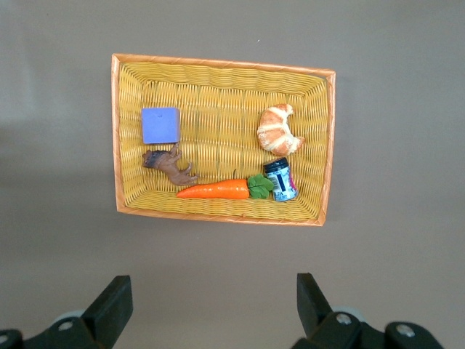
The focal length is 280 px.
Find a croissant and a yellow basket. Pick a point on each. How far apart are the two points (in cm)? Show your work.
Croissant: pixel (277, 139), depth ≈ 51.8 cm
Yellow basket: pixel (221, 97), depth ≈ 54.9 cm
Difference in the image plane ≈ 13.4 cm
Depth difference = 54.9 - 51.8 = 3.1 cm
Straight-line distance = sqrt(difference in the image plane^2 + depth difference^2) = sqrt(13.4^2 + 3.1^2) = 13.8 cm
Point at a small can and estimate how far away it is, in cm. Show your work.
Position in the image: (277, 169)
Edges: (274, 160), (287, 200)
Apparent size = sqrt((287 - 274)^2 + (200 - 160)^2) = 42 px
Actual size ≈ 7.9 cm
Depth = focal length * actual size / apparent size = 280 * 7.9 / 42 = 52.7 cm
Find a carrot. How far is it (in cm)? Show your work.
Position in the image: (229, 188)
Edges: (184, 189), (248, 189)
Apparent size = 248 - 184 = 64 px
Actual size ≈ 12.6 cm
Depth = focal length * actual size / apparent size = 280 * 12.6 / 64 = 55.1 cm
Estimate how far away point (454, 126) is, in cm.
56.3
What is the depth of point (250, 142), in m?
0.562
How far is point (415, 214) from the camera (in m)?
0.586
